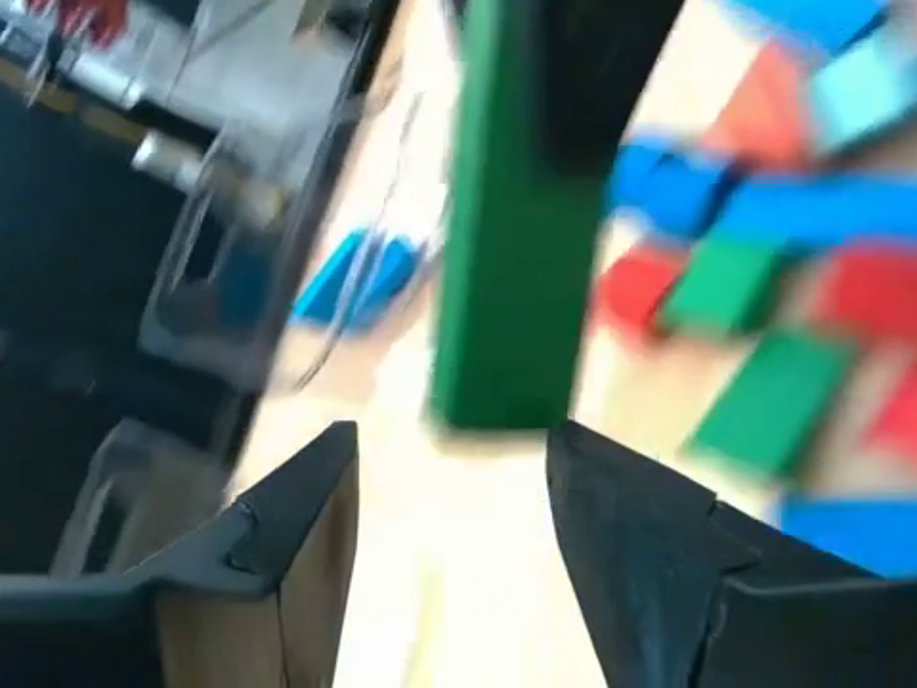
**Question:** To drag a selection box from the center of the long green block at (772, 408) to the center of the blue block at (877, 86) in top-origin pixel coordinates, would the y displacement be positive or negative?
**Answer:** negative

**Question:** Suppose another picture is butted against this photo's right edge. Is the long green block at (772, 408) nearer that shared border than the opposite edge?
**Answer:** yes

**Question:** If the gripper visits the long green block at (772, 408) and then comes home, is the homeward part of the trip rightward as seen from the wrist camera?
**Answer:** no

